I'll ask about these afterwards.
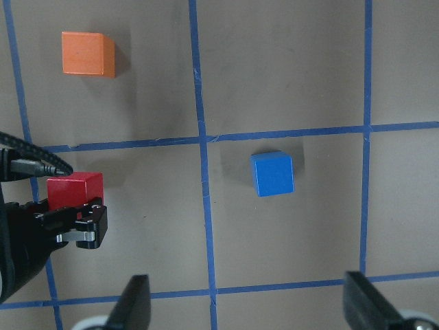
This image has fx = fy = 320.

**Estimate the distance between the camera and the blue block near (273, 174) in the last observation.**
41.4 cm

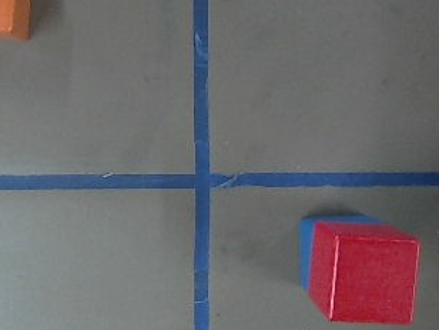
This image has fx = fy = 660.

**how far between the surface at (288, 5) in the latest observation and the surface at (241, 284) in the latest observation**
19.0 cm

